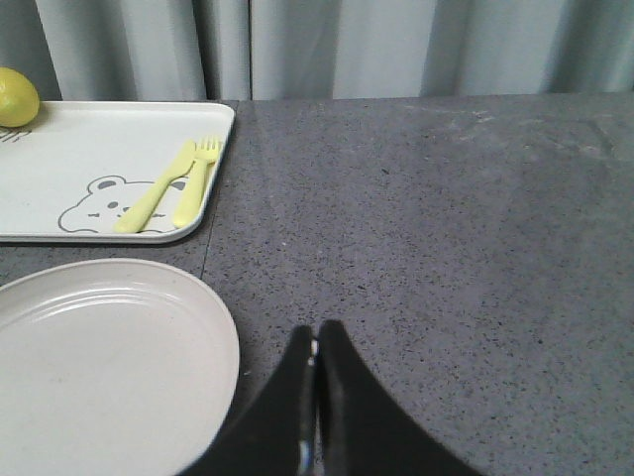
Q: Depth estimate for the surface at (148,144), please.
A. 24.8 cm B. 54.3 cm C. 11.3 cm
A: B.
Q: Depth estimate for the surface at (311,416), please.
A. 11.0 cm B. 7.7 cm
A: B.
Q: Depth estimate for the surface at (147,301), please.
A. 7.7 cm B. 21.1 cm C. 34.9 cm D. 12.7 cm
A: C.
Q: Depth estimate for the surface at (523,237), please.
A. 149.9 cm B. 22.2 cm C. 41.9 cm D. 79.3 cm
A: C.
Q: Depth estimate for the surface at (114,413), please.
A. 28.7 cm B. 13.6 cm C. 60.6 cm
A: A.
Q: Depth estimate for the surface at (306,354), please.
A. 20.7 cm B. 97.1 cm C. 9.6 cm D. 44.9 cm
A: C.
